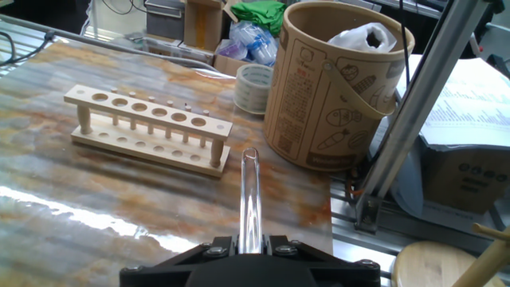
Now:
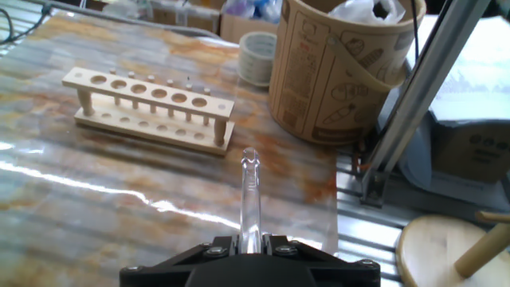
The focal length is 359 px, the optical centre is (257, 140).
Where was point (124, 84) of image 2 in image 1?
[125, 103]
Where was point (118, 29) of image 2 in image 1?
[118, 57]
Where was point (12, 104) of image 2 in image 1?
[8, 120]
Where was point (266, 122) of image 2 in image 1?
[261, 148]
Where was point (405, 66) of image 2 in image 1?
[395, 96]
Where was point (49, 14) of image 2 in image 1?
[52, 41]
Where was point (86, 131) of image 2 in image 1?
[82, 150]
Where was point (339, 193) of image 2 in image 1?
[333, 218]
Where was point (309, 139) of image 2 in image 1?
[303, 165]
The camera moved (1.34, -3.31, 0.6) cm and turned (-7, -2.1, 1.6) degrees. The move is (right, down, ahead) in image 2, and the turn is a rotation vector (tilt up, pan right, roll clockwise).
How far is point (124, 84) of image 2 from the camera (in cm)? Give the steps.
Match in image 1: (125, 103)
Lens distortion: small
Corrected for the turn = (125, 103) rotated by (7, 2.1, -1.6) degrees = (136, 62)
Shift in y = 62 − 84 = -22 px
Pixels from centre = 62 − 140 = -78 px
Depth = (focal length × move down − pixels from centre × move ahead) / shift = (359 × (-3.31) − (-78) × 0.6) / (-22) = (-1188.29 − (-46.8)) / (-22) = -1141.49 / (-22) = 51.9 cm
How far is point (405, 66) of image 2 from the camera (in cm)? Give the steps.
Match in image 1: (395, 96)
Lens distortion: small
Corrected for the turn = (395, 96) rotated by (7, 2.1, -1.6) degrees = (412, 45)
Shift in y = 45 − 66 = -21 px
Pixels from centre = 45 − 140 = -95 px
Depth = (focal length × move down − pixels from centre × move ahead) / shift = (359 × (-3.31) − (-95) × 0.6) / (-21) = (-1188.29 − (-57)) / (-21) = -1131.29 / (-21) = 53.9 cm
